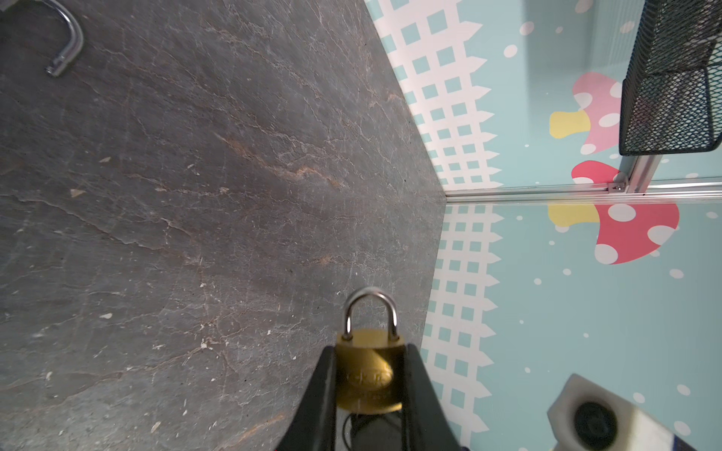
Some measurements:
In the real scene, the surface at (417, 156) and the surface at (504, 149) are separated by 229 millimeters, point to point.
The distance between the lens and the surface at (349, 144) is 379 millimeters.
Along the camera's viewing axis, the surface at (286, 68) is 283 millimeters out.
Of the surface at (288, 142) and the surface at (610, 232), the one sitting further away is the surface at (610, 232).
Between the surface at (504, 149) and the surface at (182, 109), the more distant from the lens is the surface at (504, 149).
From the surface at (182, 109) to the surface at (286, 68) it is 125 millimeters.
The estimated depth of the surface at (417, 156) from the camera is 597 millimeters.
